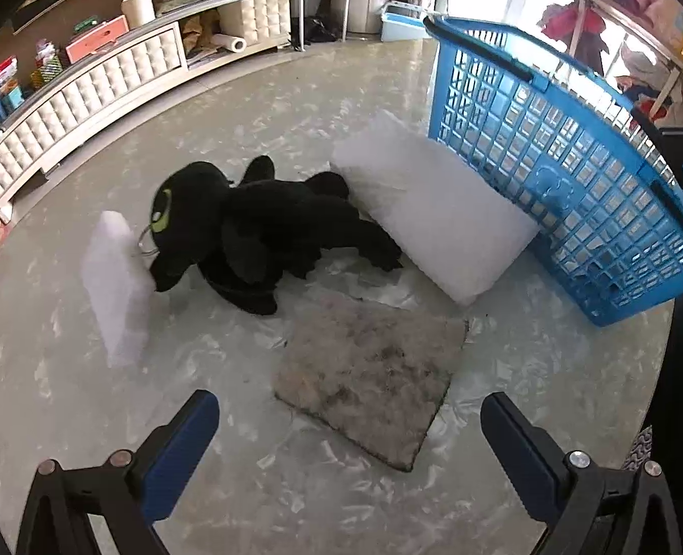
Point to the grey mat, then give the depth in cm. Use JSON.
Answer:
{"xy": [368, 367], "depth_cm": 16.1}

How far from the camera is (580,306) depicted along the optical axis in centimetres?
19.1

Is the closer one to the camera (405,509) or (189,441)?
(189,441)

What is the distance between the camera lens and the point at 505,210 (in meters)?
0.177

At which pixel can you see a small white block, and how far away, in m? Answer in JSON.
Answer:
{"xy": [115, 286], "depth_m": 0.149}

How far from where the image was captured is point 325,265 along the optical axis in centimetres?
20.0

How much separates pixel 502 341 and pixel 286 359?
13.7 cm

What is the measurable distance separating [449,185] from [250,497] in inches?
8.53

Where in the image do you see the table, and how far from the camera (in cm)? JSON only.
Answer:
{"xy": [292, 544], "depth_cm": 11.8}

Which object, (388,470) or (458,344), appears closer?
(388,470)

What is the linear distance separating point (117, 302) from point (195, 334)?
5.4 cm

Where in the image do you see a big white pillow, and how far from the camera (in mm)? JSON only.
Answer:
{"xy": [434, 220], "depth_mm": 177}

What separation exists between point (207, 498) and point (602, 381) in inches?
11.10

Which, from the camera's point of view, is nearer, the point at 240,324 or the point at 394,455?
the point at 394,455

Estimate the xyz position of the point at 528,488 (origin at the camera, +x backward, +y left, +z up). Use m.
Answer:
(-0.060, -0.053, -0.058)

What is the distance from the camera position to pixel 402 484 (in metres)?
0.138

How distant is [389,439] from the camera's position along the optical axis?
0.143 meters

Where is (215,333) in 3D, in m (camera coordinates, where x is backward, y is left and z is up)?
(-0.175, 0.077, -0.033)

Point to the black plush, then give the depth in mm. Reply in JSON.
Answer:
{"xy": [262, 236], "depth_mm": 163}

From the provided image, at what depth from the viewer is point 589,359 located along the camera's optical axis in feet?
0.569

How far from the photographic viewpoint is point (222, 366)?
16.6 cm

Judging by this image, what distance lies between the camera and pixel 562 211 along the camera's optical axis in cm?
16.1
